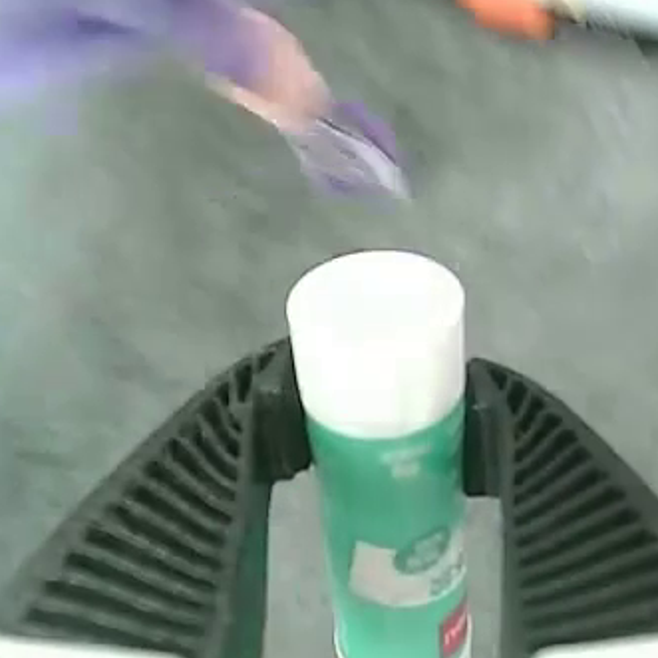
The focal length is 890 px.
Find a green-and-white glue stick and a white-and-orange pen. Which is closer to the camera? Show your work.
Green-and-white glue stick: at (382, 490), depth ≈ 11.9 cm
White-and-orange pen: at (587, 2), depth ≈ 29.5 cm
Comparison: 11.9 < 29.5
Closer: green-and-white glue stick
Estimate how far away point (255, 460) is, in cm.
10.7
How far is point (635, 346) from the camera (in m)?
0.293
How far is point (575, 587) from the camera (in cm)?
8.7
